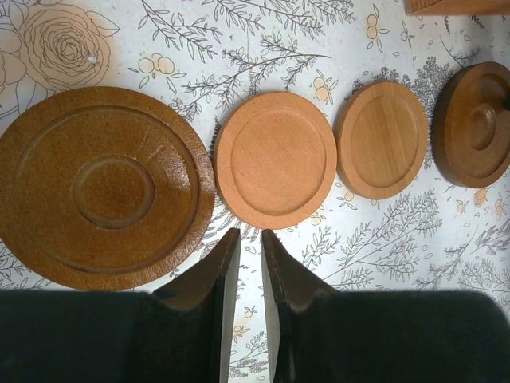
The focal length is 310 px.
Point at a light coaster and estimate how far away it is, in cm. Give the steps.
Pixel: (275, 159)
Edge pixels: (275, 92), (275, 229)
Span in the image = 229 − 92 = 137 px
Actual span ≈ 8.8 cm
Depth = focal length × actual span ÷ span in the image = 310 × 8.8 ÷ 137 = 19.9 cm
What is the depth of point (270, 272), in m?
0.09
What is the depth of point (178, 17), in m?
0.17
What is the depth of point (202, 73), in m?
0.18
